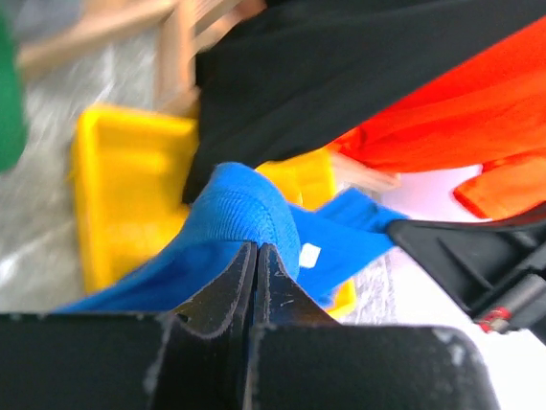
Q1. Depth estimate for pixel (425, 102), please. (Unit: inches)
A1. 23.2 in

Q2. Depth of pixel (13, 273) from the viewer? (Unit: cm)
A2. 29.0 cm

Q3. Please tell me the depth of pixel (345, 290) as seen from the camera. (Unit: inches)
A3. 21.8 in

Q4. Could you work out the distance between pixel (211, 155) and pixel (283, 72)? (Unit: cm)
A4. 9.7 cm

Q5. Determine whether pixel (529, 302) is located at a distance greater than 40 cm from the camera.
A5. no

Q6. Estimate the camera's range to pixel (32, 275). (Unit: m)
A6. 0.299 m

